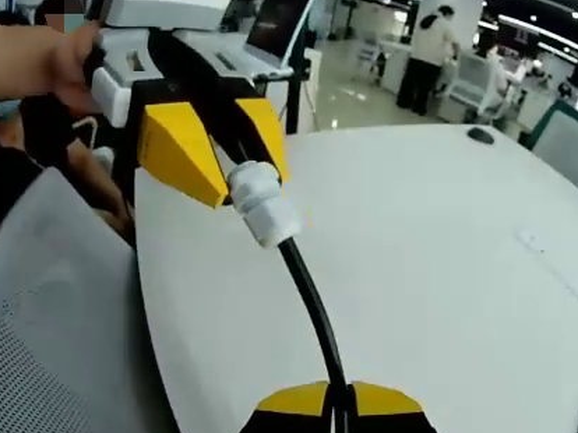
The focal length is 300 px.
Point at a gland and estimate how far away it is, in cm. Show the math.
Location: (261, 207)
Edges: (239, 213), (284, 194)
Size in pixels = sqrt((284 - 239)^2 + (213 - 194)^2) = 49 px
True size: about 1.8 cm
Depth = focal length * true size / size in pixels = 300 * 1.8 / 49 = 11.0 cm
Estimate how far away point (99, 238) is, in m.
0.28
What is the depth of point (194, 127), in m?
0.10
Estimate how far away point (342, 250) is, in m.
0.39
